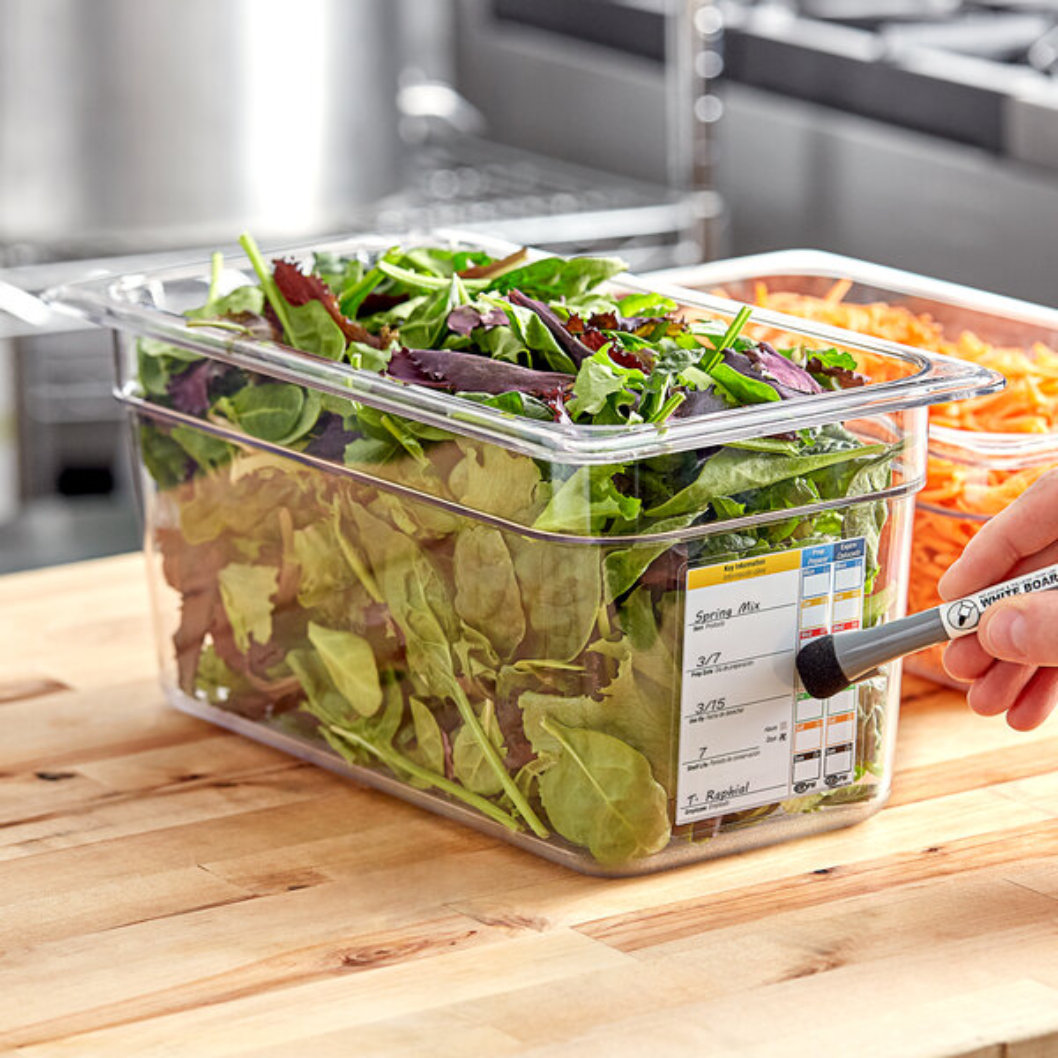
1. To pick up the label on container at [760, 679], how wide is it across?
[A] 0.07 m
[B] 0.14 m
A
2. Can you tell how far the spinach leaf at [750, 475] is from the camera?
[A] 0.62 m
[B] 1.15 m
B
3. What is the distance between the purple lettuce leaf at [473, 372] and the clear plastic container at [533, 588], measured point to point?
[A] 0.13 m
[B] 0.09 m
B
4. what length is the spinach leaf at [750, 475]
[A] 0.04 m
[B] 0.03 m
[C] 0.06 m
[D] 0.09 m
D
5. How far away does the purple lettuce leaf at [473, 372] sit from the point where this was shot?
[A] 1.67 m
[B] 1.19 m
B
